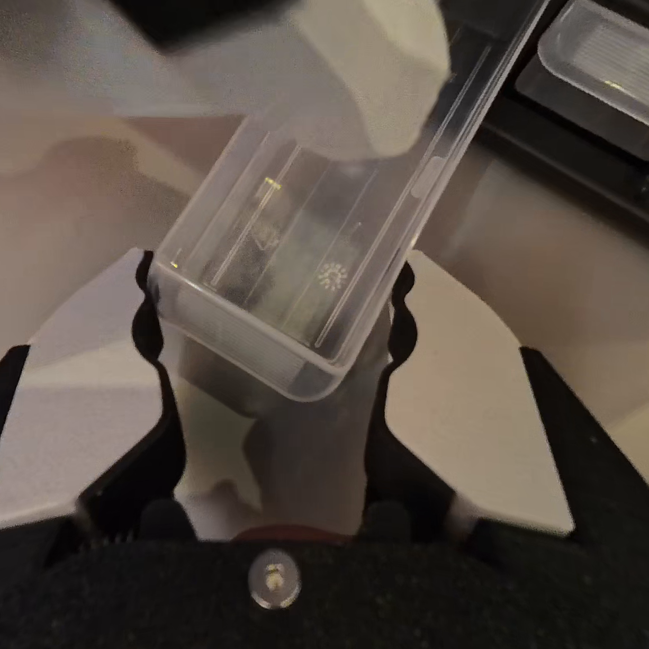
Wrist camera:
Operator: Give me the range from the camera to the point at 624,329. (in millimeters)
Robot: 166mm
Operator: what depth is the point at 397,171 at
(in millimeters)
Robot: 156mm
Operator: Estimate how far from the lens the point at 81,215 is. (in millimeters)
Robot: 153mm
